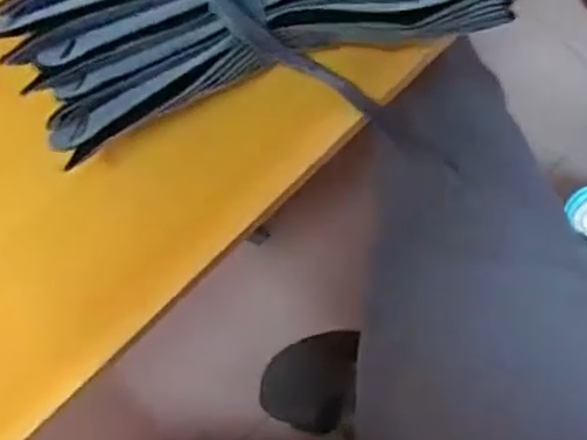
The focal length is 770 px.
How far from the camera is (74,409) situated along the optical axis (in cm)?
84.6

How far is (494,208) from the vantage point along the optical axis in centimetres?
48.7

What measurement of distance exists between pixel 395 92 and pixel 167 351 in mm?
591

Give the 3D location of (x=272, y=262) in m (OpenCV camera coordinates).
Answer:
(-0.021, 0.048, 0.907)

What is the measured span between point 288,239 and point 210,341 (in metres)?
0.14

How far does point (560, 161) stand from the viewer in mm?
809

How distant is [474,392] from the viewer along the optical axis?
48.6 centimetres

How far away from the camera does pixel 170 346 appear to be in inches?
34.69

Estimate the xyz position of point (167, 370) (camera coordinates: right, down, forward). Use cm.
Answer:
(-13.3, 16.4, 88.7)

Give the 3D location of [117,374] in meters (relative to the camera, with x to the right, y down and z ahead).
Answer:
(-0.179, 0.161, 0.858)

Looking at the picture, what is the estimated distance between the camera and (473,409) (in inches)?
19.11

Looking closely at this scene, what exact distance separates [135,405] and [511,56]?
554 mm

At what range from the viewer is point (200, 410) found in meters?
0.91

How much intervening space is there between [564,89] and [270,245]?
37.5 centimetres

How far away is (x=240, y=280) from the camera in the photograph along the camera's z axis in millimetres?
900

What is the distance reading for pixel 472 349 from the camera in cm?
49.1

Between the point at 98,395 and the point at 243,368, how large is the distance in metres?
0.16
